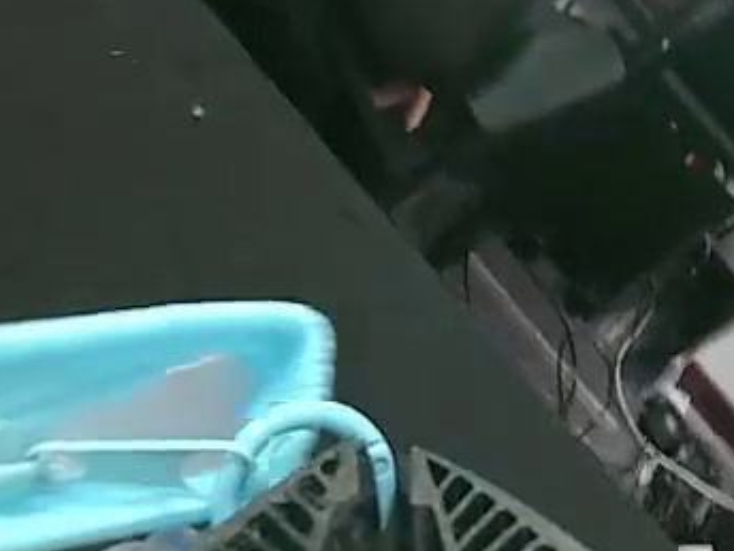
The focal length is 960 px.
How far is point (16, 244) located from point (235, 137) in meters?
0.11

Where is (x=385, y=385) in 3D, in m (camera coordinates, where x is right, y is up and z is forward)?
(0.007, -0.046, 0.402)

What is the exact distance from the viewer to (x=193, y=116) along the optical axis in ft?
1.42

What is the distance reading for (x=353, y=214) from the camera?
44.7 centimetres

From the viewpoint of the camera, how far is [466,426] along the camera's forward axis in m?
0.41

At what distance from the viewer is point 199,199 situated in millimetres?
409

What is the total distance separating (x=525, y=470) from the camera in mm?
414

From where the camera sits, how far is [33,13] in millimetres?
421

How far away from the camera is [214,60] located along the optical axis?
18.04 inches

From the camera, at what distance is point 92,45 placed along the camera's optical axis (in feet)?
1.40

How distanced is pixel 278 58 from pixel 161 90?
6.07 inches

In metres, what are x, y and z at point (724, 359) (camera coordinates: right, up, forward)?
(0.631, -0.148, 1.636)

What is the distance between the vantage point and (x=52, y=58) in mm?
412

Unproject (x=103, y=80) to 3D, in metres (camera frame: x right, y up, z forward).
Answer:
(-0.107, 0.080, 0.420)

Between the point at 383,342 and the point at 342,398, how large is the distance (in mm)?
37

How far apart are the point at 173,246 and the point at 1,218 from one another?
61mm
